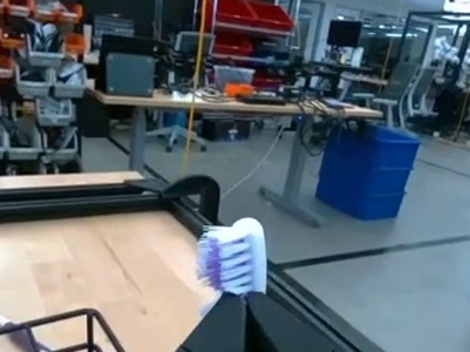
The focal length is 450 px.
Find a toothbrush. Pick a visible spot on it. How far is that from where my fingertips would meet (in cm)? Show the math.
Where the fingertips would meet: pixel (241, 309), depth ≈ 10.9 cm
Toothbrush: pixel (231, 270), depth ≈ 11.1 cm
Forward = object depth - fingertip depth = 11.1 - 10.9 = 0.2 cm
Right of the fingertips ≈ -0.2 cm
Down from the fingertips ≈ -0.9 cm
Straight-line distance = √(forward² + right² + down²) = √(0.2² + (-0.2)² + (-0.9)²) = 0.9 cm
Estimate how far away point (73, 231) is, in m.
0.553
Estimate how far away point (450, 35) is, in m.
5.063
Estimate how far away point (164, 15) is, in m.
4.567
